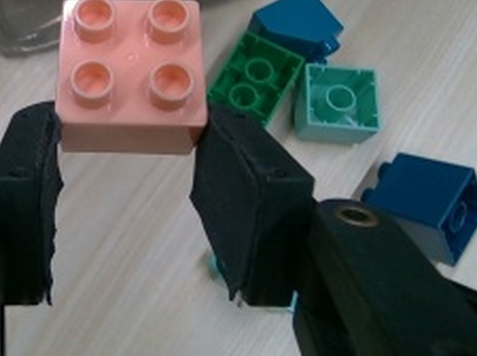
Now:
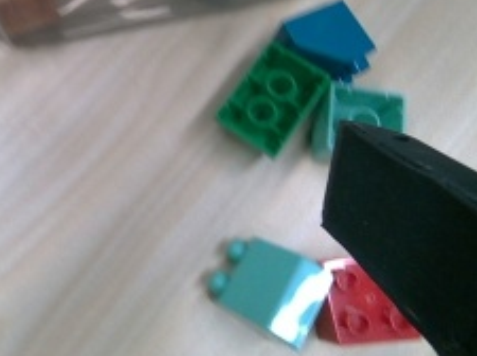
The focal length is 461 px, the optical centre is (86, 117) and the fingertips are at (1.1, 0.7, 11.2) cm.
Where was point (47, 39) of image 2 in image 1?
[37, 49]
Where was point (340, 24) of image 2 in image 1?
[308, 10]
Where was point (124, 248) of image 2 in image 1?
[125, 238]
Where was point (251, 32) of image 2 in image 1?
[229, 25]
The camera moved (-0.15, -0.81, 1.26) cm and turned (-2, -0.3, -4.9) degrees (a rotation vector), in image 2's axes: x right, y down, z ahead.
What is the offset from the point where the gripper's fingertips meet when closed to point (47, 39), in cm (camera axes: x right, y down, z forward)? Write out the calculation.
In image 1: (37, 49)
Lens distortion: small, but there's too little parallax to triangulate reliably
Depth ≈ 24.2 cm
Right of the camera = (x − centre x) × depth / focal length = (47 − 86) × 24.2 / 461 = -2.0 cm
Down from the camera = (y − centre y) × depth / focal length = (39 − 117) × 24.2 / 461 = -4.1 cm
Offset = (right, down, depth) − fingertips = (-2.0, -4.1, 24.2) − (1.1, 0.7, 11.2) = (-3.1, -4.8, 13.0) cm
Would closing now pinch that exact spot? no
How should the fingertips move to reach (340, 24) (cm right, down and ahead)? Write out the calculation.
In image 1: (308, 10)
Lens distortion: small
Corrected for the turn = (308, 10) rotated by (2, 0.3, 4.9) degrees = (322, 12)
Shift in x = 322 − 340 = -18 px
Pixels from centre = 322 − 86 = 236 px
Depth = (focal length × move right − pixels from centre × move ahead) / shift = (461 × (-0.15) − 236 × 1.26) / (-18) = (-69.15 − 297.36) / (-18) = -366.51 / (-18) = 20.4 cm
Right of the camera ≈ 11.4 cm
Down from the camera ≈ -4.2 cm
Offset = (right, down, depth) − fingertips = (11.4, -4.2, 20.4) − (1.1, 0.7, 11.2) = (10.3, -4.9, 9.2) cm
Would closing now pinch that exact spot? no
